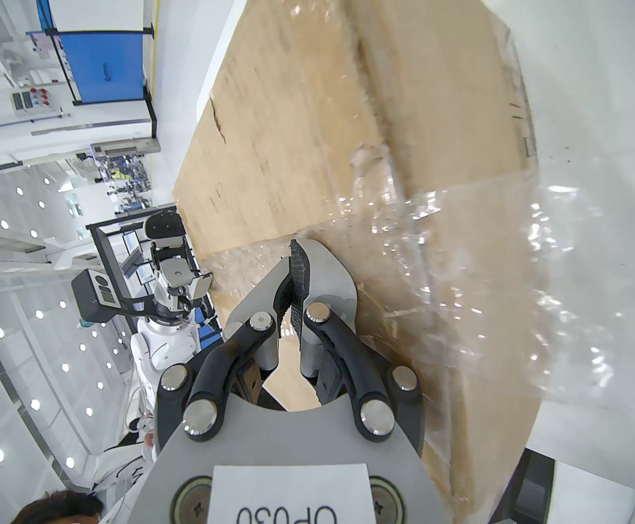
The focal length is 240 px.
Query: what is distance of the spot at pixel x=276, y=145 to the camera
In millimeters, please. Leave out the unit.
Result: 109
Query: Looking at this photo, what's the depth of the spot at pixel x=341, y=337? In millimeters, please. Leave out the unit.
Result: 79
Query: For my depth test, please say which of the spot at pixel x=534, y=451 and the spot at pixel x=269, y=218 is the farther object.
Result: spot at pixel x=534, y=451
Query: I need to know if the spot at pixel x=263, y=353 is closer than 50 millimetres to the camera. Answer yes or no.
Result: no
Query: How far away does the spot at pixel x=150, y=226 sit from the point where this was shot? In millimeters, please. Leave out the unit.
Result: 326
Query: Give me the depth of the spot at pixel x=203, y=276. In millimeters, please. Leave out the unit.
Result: 292
